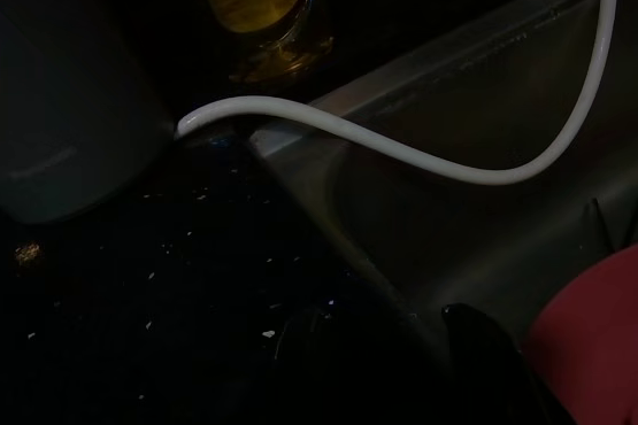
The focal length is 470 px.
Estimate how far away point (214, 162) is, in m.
0.253
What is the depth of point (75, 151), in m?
0.224
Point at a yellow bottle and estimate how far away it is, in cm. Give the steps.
Location: (276, 20)
Edge pixels: (232, 32), (321, 7)
Apparent span = sqrt((321 - 232)**2 + (32 - 7)**2) = 92 px
Real span ~ 6.3 cm
Depth = focal length * real span / apparent span = 470 * 6.3 / 92 = 32.2 cm
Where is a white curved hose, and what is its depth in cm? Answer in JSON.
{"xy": [248, 103], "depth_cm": 27.8}
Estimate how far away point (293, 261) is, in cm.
18.0
